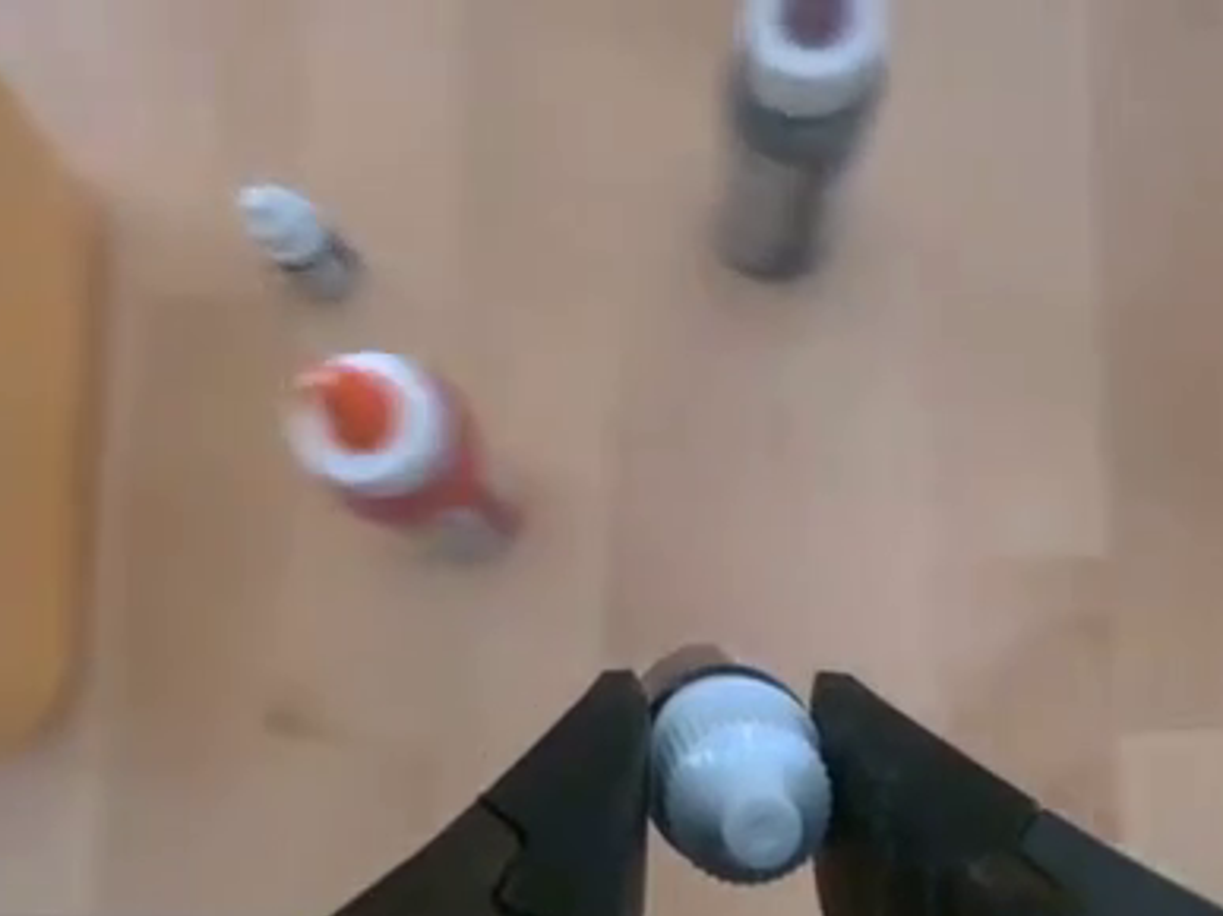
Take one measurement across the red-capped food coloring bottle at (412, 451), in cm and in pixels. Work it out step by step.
True size ≈ 3.2 cm
Endpoints: (355, 513), (460, 399)
Size in the image = √((460 - 355)² + (513 - 399)²) = 155 px
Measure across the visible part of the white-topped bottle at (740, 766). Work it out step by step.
True size ≈ 2.1 cm
Endpoints: (737, 667), (744, 882)
Size in the image = √((744 - 737)² + (882 - 667)²) = 215 px
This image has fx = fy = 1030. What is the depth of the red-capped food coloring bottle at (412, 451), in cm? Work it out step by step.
Distance = focal length · true size / size in the image = 1030 · 3.2 / 155 = 21.3 cm
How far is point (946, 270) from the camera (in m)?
0.292
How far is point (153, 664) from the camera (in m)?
0.290
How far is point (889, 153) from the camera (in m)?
0.298
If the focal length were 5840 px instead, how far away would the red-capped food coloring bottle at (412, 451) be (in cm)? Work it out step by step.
Distance = focal length · true size / size in the image = 5840 · 3.2 / 155 = 120.6 cm
